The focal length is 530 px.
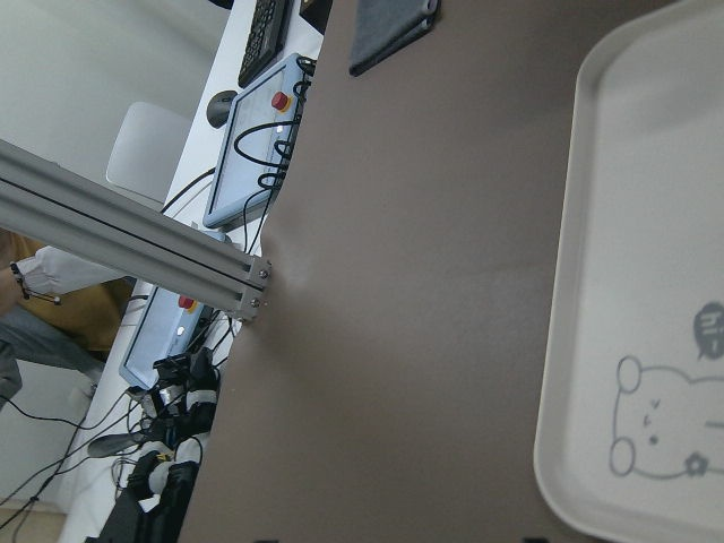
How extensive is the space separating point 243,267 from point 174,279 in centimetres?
7.7

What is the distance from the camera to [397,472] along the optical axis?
36.4 centimetres

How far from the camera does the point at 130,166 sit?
169.1 cm

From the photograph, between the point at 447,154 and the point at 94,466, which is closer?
the point at 447,154

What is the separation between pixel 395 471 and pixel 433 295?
0.130 metres

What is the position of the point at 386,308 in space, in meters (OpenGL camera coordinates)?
(0.020, -0.028, -0.434)

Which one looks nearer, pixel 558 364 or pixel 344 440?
pixel 558 364

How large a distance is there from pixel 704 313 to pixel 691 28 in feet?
0.618

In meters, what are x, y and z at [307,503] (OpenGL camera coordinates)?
(-0.043, -0.178, -0.409)

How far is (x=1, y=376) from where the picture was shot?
4.263 ft

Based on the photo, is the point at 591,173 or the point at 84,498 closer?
the point at 591,173

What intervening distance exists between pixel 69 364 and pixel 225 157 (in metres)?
0.810

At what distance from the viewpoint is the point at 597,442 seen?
28.2 centimetres

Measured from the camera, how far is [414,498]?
0.346m

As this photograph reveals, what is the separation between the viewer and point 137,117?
5.808 ft

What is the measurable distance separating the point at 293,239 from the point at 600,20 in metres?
0.347

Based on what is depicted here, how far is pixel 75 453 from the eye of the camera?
1.031 metres

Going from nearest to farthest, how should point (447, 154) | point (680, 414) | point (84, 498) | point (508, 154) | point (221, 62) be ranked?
point (680, 414) < point (508, 154) < point (447, 154) < point (84, 498) < point (221, 62)

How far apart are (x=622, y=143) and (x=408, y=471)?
25.9cm

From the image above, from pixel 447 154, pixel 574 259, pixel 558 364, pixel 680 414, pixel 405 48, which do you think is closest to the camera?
pixel 680 414

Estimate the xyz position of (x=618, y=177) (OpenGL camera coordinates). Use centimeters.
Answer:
(16.2, 6.2, -33.4)

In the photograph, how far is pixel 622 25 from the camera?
37.4 cm

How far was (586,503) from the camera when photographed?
0.273 metres
